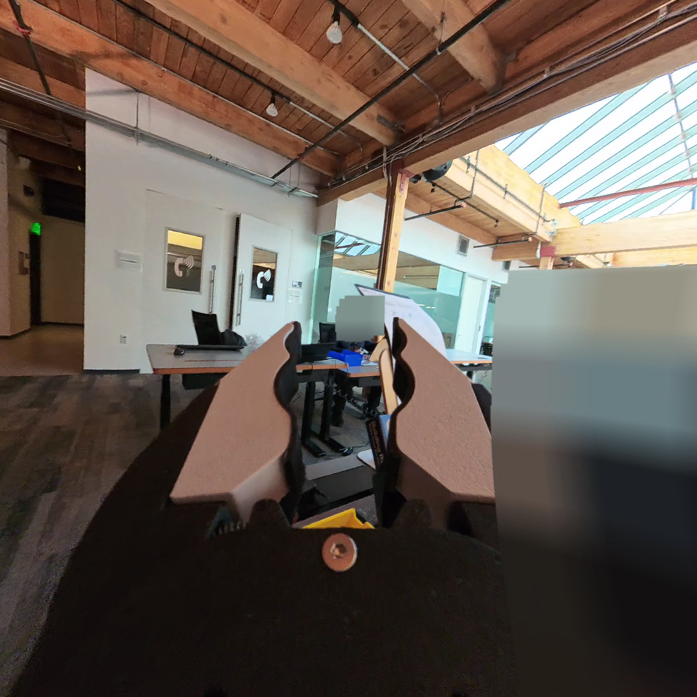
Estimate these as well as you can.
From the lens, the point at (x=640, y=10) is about 1.87 meters away.
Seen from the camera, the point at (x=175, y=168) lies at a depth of 3.79 meters.
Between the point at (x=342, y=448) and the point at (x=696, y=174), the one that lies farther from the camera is the point at (x=696, y=174).
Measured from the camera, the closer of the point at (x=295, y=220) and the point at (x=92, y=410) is the point at (x=92, y=410).
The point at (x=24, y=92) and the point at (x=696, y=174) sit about 8.53 meters from each other.
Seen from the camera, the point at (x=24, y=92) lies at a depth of 2.81 meters.
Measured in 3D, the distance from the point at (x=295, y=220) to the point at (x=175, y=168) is 1.75 meters.
